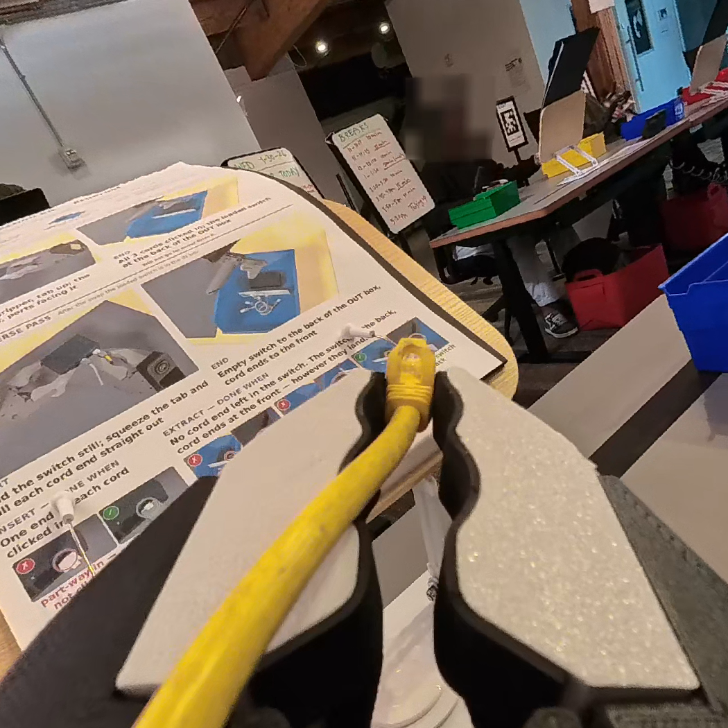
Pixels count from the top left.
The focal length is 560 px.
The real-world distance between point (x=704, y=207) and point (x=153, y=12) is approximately 403.5 centimetres.
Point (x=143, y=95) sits 447.1 centimetres from the camera.
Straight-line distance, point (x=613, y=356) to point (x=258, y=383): 51.9 centimetres.
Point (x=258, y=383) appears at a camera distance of 33.6 centimetres.
